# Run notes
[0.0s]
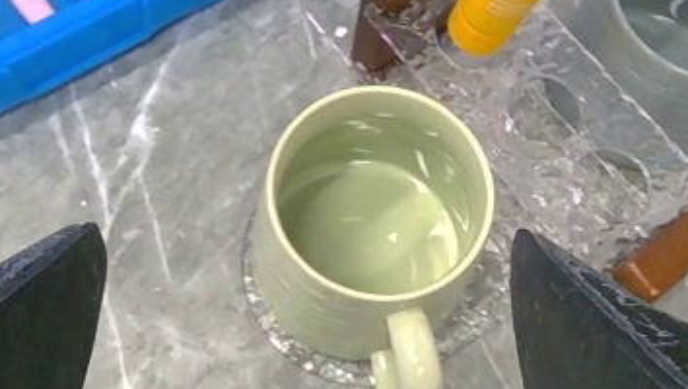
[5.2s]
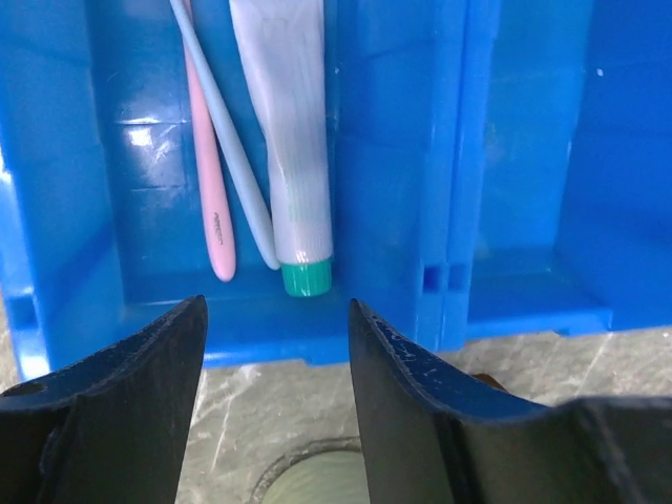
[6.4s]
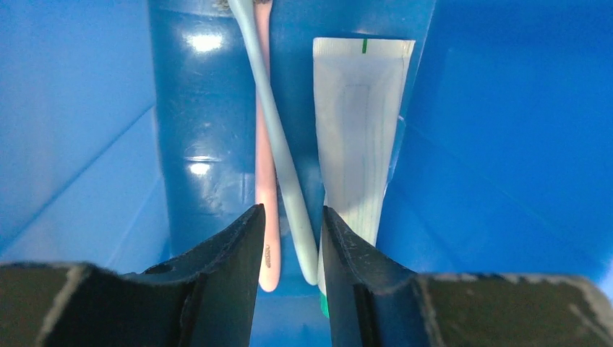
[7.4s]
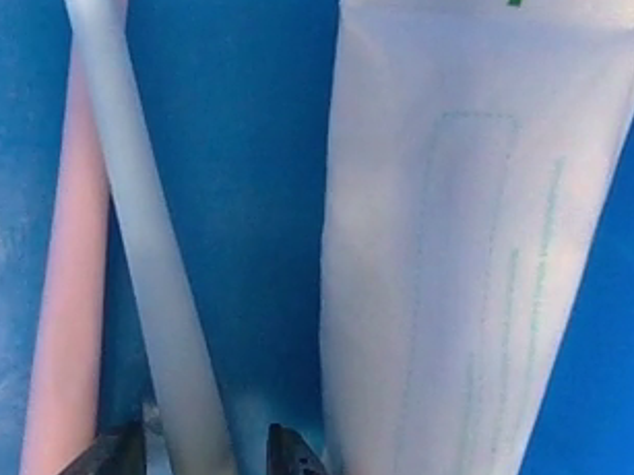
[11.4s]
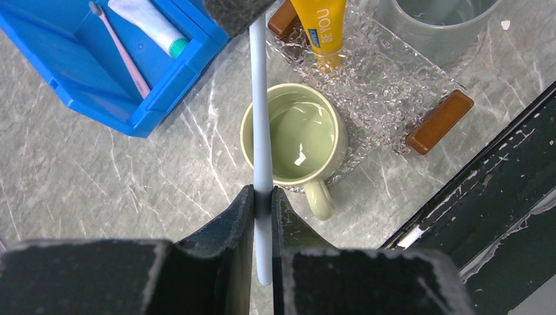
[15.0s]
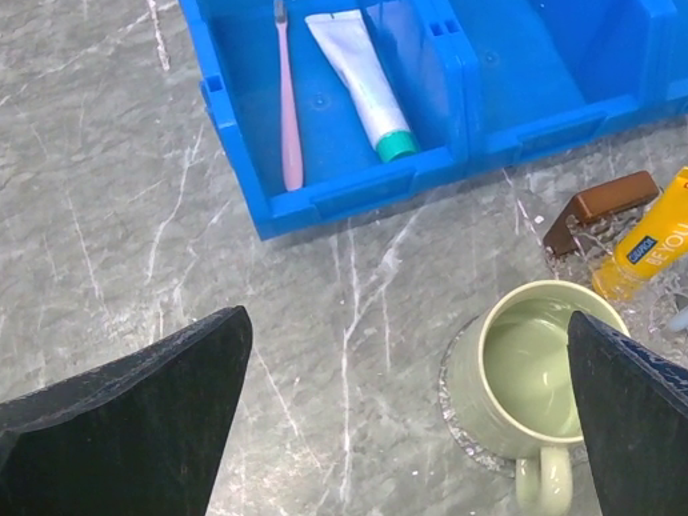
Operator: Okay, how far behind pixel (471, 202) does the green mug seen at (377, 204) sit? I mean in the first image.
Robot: 0.055 m.
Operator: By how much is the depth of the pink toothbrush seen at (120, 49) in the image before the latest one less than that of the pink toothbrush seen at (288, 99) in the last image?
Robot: 0.070 m.
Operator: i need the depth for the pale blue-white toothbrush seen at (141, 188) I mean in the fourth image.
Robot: 0.118 m.
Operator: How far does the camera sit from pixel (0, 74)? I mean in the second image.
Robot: 0.122 m.
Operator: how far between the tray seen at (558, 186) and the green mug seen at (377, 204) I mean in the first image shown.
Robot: 0.093 m.
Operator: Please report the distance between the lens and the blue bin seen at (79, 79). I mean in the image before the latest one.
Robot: 0.330 m.
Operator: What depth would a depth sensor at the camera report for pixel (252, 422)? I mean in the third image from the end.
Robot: 0.146 m.
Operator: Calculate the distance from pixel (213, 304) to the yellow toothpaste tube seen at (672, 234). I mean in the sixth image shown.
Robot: 0.302 m.
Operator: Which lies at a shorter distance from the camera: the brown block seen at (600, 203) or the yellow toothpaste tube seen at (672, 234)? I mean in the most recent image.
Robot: The yellow toothpaste tube.
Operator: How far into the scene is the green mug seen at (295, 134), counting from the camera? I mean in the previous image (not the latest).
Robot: 0.333 m.
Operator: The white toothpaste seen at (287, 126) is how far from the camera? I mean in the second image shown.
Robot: 0.224 m.
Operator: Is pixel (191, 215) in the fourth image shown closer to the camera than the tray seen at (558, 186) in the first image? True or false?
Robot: True.
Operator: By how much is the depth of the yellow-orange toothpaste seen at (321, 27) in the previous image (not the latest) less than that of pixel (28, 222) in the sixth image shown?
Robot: 0.216 m.
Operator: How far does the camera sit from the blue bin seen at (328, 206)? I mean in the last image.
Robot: 0.395 m.
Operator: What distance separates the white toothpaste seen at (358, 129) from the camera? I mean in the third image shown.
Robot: 0.144 m.
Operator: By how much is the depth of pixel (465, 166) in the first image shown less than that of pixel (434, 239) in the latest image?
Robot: 0.077 m.
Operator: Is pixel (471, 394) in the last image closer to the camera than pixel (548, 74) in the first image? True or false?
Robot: True.
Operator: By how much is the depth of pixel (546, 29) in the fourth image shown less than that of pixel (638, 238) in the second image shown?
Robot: 0.140 m.
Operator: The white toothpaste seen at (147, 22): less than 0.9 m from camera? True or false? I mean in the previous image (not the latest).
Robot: True.
